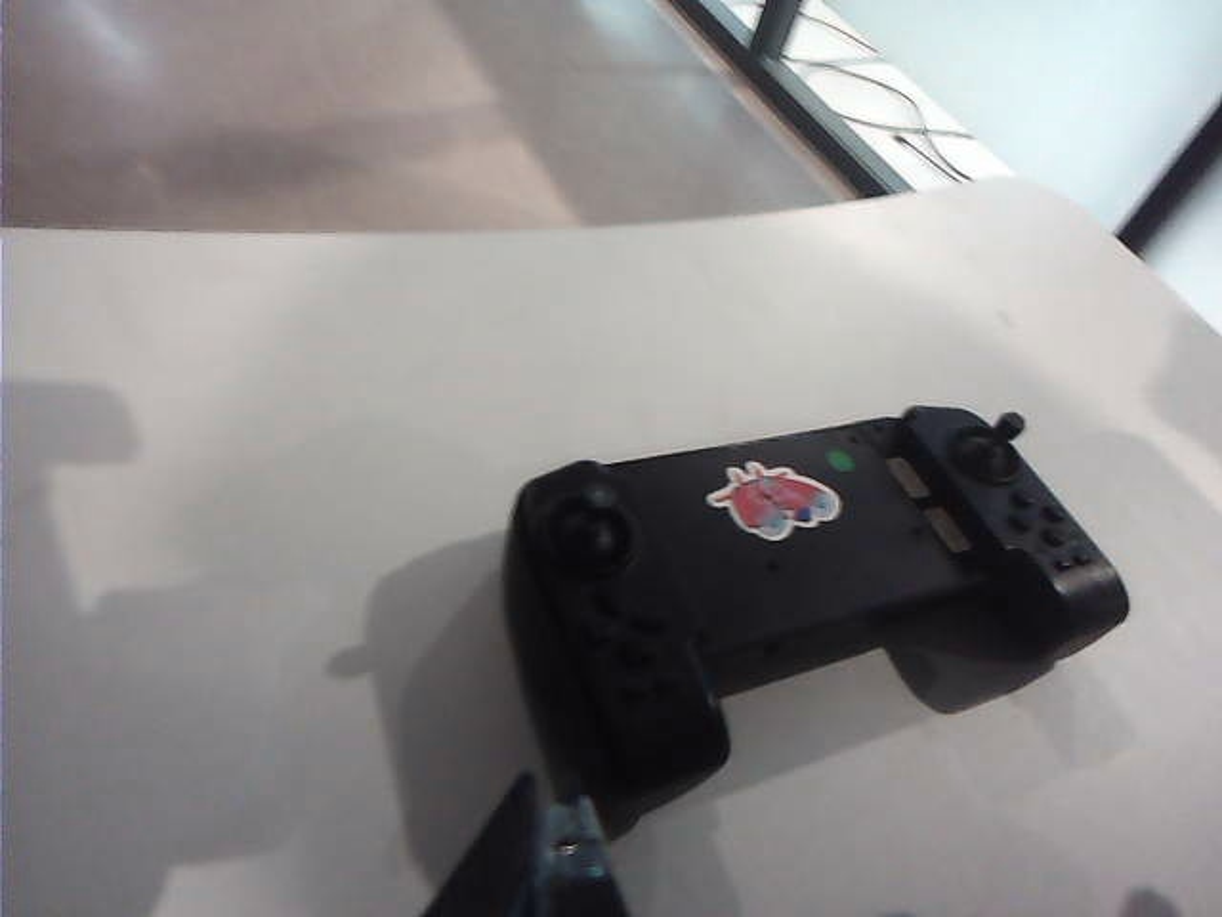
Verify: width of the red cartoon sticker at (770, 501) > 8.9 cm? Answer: Nope.
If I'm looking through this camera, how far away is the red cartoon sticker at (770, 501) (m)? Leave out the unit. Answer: 0.324
